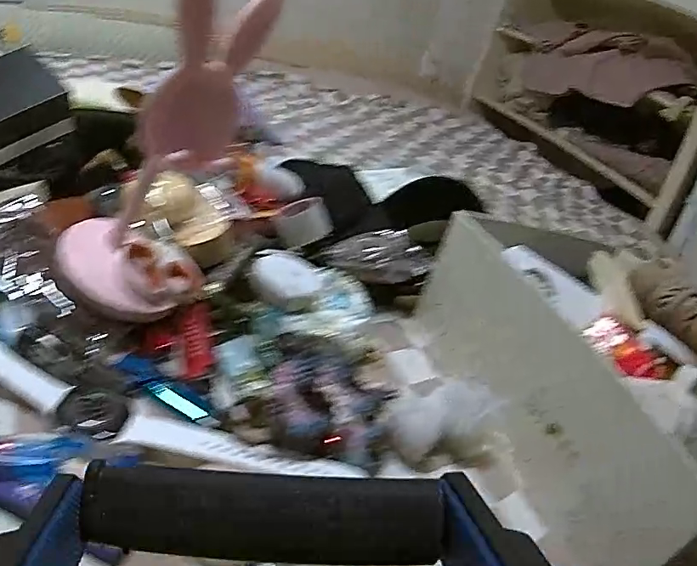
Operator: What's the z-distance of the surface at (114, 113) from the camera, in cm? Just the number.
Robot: 44.7
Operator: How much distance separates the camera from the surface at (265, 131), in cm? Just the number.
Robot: 75.6
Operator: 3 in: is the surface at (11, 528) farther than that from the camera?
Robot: yes
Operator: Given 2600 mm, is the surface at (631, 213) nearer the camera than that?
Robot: yes
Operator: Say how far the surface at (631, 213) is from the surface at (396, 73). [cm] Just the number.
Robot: 80.0
